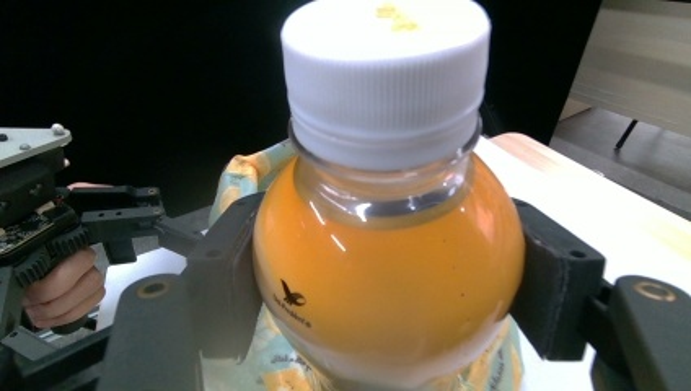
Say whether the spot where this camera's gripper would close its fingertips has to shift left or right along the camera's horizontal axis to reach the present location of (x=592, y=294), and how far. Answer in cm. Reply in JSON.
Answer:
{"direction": "right", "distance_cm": 4.0}

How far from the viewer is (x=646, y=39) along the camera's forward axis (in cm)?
115.8

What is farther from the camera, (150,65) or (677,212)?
(677,212)

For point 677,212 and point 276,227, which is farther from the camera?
point 677,212

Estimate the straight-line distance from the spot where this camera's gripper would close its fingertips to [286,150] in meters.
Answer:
0.194

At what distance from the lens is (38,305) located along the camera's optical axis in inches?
9.18

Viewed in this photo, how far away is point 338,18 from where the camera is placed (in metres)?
0.055

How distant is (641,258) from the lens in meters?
0.318

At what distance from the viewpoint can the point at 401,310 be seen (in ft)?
0.207

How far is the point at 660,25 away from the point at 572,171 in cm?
108.3

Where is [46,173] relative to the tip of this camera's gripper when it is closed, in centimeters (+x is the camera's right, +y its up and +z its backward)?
(-19.4, 2.0, -10.5)

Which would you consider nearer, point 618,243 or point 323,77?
point 323,77

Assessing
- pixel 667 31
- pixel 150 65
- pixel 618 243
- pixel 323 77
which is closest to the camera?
pixel 323 77

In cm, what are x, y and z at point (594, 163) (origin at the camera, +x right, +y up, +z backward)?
(106.5, 13.2, -150.2)

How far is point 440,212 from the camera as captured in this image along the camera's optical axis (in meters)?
0.063

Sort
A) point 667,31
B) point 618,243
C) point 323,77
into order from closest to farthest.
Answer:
1. point 323,77
2. point 618,243
3. point 667,31

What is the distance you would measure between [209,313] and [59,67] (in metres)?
1.085

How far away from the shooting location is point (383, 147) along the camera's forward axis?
5.3 centimetres

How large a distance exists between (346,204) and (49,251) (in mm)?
248

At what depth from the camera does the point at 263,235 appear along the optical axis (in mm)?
75

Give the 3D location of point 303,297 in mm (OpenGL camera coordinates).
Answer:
(-8, -20, -67)

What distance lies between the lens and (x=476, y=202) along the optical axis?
0.068 meters

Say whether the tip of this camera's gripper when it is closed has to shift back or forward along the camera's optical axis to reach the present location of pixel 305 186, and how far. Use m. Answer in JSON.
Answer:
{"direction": "back", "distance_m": 0.045}

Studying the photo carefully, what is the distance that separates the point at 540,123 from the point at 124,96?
1318 mm

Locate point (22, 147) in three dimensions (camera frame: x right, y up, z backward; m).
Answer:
(-0.188, 0.027, -0.205)

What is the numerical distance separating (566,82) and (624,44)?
33.8cm
